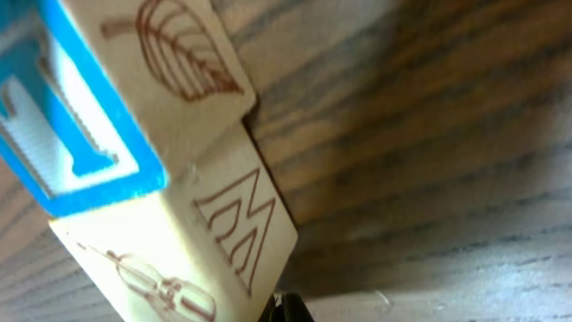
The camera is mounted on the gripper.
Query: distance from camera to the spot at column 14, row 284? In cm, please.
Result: I'd say 15.5 centimeters.
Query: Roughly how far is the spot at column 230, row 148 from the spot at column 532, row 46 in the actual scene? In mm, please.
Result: 51 millimeters or so.
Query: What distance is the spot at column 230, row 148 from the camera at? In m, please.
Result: Around 0.072 meters.
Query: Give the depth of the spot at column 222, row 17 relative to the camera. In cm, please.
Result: The depth is 7.0 centimeters.
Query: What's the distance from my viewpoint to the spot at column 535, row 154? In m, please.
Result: Approximately 0.064 meters.
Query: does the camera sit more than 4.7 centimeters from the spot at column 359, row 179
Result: Yes.
